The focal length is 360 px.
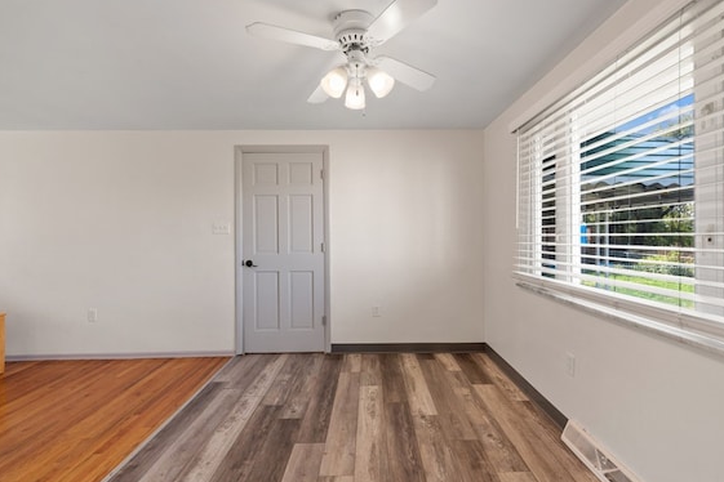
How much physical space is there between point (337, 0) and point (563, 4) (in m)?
1.03

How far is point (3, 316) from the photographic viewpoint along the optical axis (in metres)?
3.21

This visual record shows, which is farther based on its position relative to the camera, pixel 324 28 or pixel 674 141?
pixel 324 28

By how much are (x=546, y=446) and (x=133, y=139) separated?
13.7 feet

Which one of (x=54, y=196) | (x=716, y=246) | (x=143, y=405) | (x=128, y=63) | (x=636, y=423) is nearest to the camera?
(x=716, y=246)

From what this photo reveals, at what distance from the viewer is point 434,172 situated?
139 inches

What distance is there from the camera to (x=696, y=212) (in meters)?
1.31

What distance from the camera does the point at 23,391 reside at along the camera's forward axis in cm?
286

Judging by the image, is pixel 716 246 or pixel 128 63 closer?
pixel 716 246

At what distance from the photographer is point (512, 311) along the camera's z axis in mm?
2897

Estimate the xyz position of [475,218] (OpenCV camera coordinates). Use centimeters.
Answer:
(114, -23, 354)

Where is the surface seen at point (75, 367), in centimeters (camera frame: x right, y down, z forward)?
(-263, 116, 335)

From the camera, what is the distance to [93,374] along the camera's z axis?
10.4ft

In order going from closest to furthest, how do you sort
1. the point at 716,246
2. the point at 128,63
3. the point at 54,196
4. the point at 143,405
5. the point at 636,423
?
the point at 716,246
the point at 636,423
the point at 128,63
the point at 143,405
the point at 54,196

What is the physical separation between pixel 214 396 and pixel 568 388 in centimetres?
239

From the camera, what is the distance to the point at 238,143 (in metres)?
3.52

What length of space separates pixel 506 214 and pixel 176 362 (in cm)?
332

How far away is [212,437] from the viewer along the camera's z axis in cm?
213

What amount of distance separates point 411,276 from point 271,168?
179cm

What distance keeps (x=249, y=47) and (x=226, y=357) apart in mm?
2807

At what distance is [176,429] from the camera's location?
7.31 feet

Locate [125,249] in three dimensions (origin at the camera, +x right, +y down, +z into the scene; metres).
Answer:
(-2.32, 0.08, 3.55)
